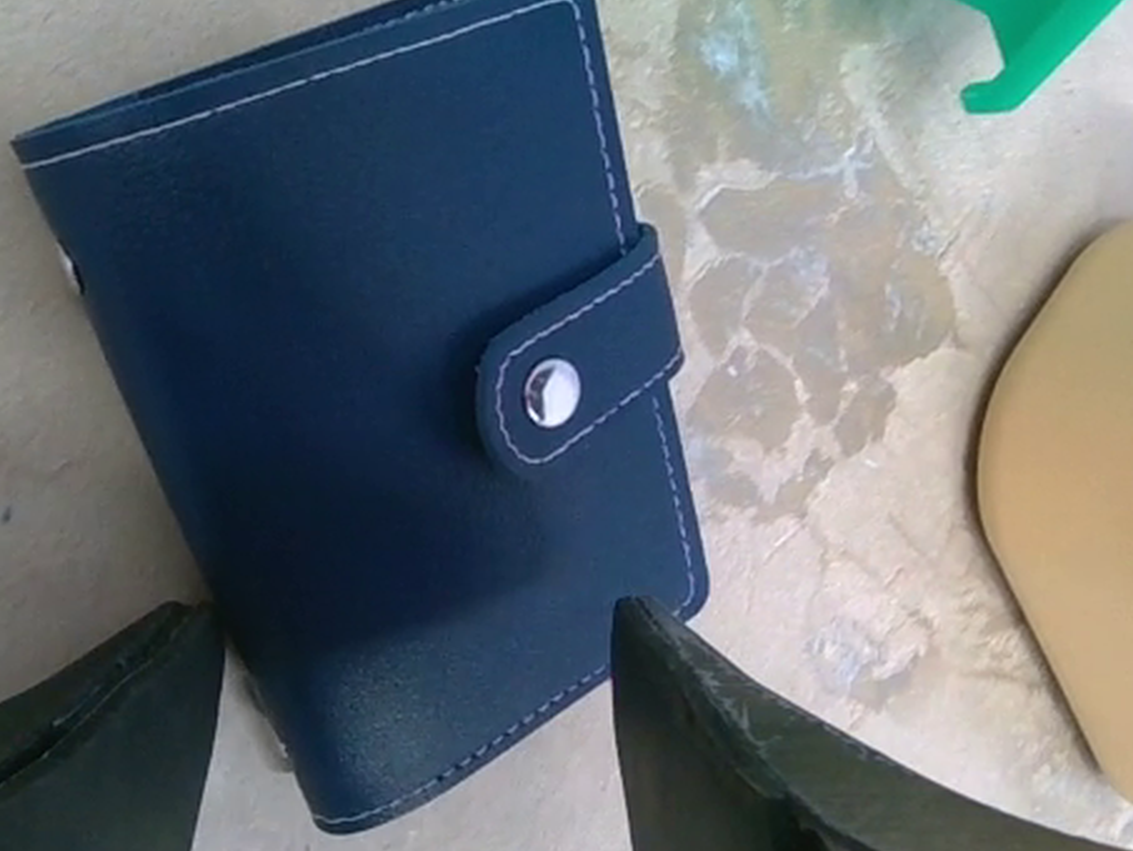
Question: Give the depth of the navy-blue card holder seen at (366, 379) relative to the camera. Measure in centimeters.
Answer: About 13.5 cm

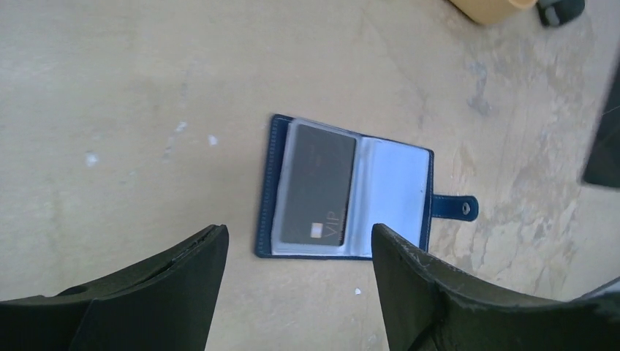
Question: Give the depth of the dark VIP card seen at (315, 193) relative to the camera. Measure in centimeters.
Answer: About 23.2 cm

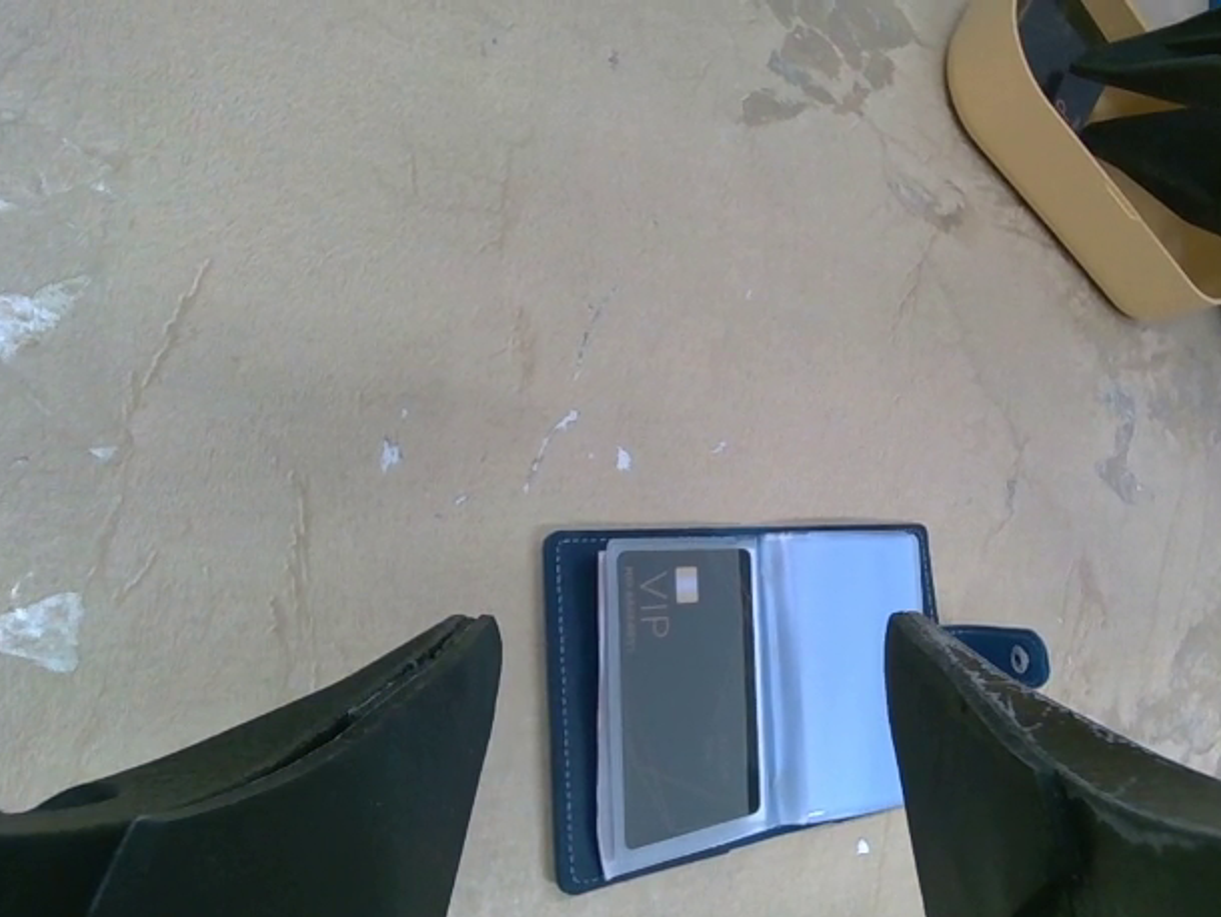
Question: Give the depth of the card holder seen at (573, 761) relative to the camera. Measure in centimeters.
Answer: About 24.5 cm

